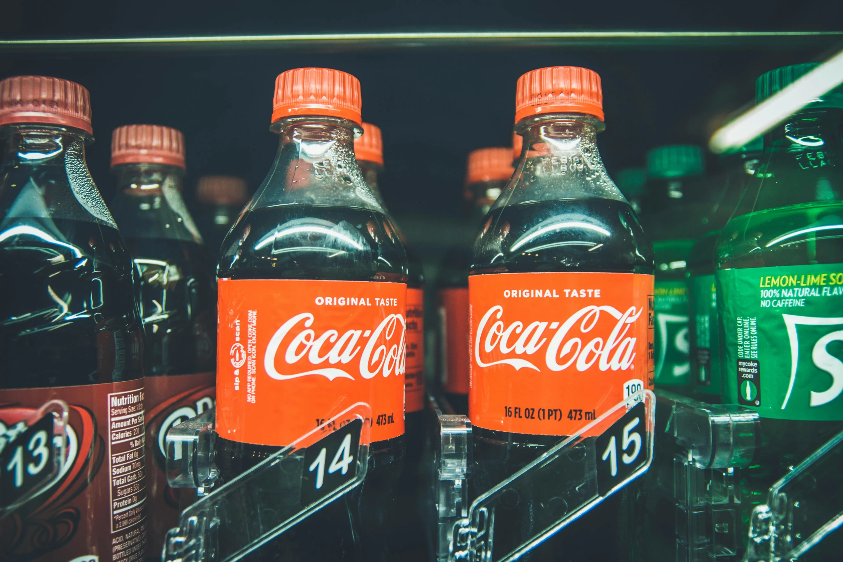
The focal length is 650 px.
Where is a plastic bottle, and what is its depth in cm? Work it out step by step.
Pixel: (165, 297)
Edges: (152, 124), (158, 556)
Size in the image = √((158 - 152)² + (556 - 124)²) = 432 px
Real size ≈ 19.3 cm
Distance = focal length × real size / size in the image = 650 × 19.3 / 432 = 29.0 cm
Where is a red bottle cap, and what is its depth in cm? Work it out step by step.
Pixel: (559, 92)
Edges: (515, 94), (602, 90)
Size in the image = √((602 - 515)² + (94 - 90)²) = 87 px
Real size ≈ 3.2 cm
Distance = focal length × real size / size in the image = 650 × 3.2 / 87 = 23.9 cm
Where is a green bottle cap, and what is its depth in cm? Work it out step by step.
Pixel: (674, 161)
Edges: (646, 163), (702, 159)
Size in the image = √((702 - 646)² + (163 - 159)²) = 56 px
Real size ≈ 2.8 cm
Distance = focal length × real size / size in the image = 650 × 2.8 / 56 = 32.5 cm
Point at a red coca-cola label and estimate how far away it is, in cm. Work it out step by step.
Pixel: (556, 347)
Edges: (472, 379), (651, 312)
Size in the image = √((651 - 472)² + (379 - 312)²) = 191 px
Real size ≈ 6.5 cm
Distance = focal length × real size / size in the image = 650 × 6.5 / 191 = 22.1 cm
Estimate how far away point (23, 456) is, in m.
0.204
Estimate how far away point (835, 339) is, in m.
0.222
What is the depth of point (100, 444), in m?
0.221
